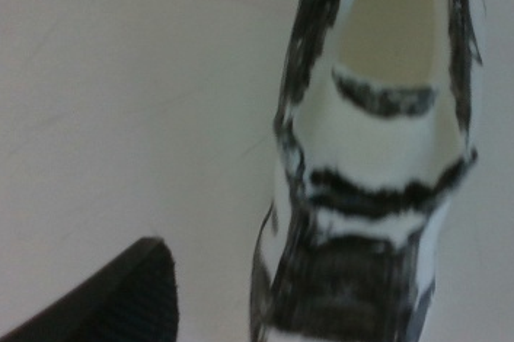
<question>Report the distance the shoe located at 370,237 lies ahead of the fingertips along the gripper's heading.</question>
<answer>About 4.9 centimeters.</answer>
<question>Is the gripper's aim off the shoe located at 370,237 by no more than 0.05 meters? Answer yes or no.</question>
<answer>Yes.</answer>
